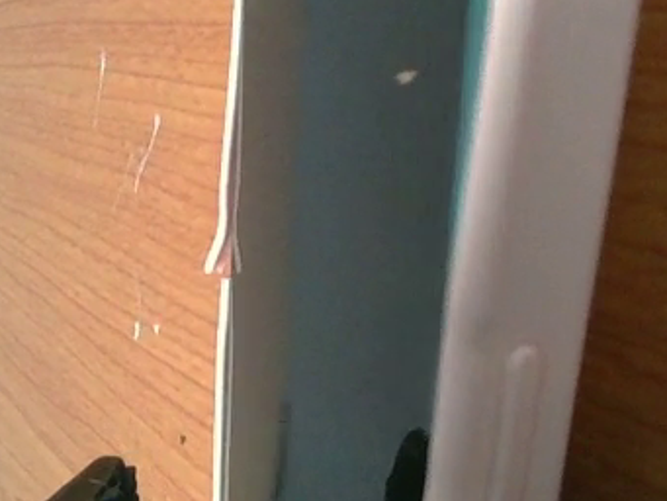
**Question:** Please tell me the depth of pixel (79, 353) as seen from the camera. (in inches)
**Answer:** 8.1 in

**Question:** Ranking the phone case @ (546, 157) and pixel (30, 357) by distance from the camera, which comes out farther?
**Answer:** pixel (30, 357)

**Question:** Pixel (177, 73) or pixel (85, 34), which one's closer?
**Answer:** pixel (177, 73)

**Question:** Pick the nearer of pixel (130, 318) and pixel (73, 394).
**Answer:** pixel (130, 318)

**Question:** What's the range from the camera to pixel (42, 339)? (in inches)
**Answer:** 9.1 in

